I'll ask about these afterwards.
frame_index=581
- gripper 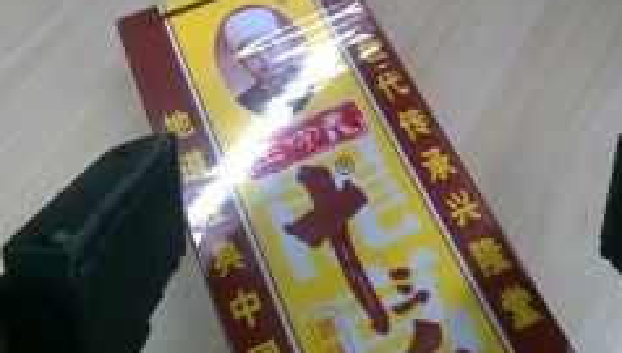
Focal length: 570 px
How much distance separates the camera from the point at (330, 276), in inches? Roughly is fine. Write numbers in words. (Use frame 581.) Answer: four inches
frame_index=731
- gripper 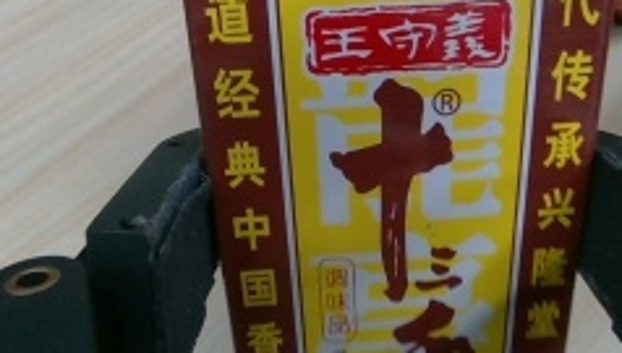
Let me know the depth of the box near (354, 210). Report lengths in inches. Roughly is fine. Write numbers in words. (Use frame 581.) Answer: five inches
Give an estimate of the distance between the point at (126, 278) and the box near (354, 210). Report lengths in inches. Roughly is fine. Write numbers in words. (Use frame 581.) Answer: two inches
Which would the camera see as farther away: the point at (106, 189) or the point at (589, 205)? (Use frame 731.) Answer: the point at (106, 189)
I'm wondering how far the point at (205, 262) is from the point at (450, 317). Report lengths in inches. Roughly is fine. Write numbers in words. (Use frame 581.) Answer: two inches
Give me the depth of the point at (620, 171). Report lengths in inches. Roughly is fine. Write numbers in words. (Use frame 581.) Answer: four inches
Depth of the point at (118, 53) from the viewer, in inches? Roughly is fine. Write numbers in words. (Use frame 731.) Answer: eight inches
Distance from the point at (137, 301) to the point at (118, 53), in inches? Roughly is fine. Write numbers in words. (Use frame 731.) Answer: seven inches
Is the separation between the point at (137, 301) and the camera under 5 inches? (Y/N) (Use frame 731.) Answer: Y
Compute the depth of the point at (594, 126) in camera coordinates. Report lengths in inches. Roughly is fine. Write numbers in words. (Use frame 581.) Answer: six inches
